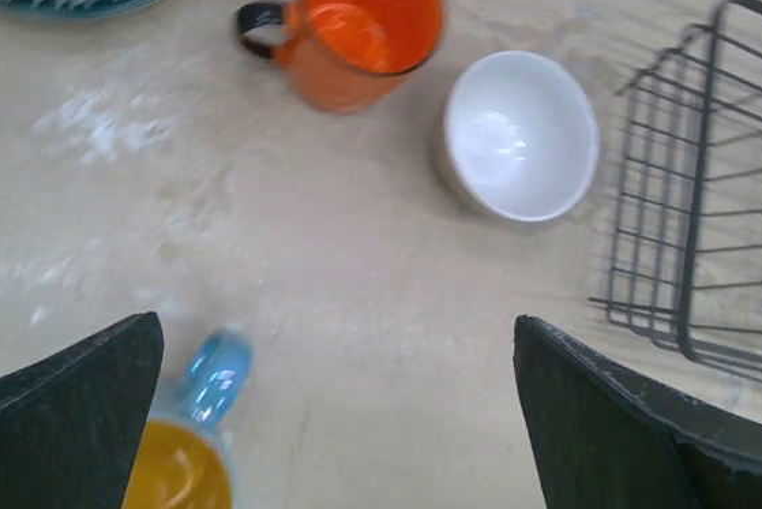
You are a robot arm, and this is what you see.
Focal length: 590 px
Adding atmospheric haze in post, where far objects fade toward gray, which of the mug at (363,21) or the handle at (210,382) would keep more of its original color?
a) the handle
b) the mug
a
If the handle were slid left in the camera's view with the gripper held still, would the two get closer?
a) yes
b) no
b
If a depth image from this camera shows near things brighter, would the mug appear darker than the handle?
a) no
b) yes
b
If the photo were cut vertically halfway between the mug and the handle, would the mug be on the right or left piece?
a) right
b) left
a
Would the part of the white bowl at (520,126) be in the half of this photo touching the neighbouring image if the neighbour went on the right?
a) yes
b) no
a
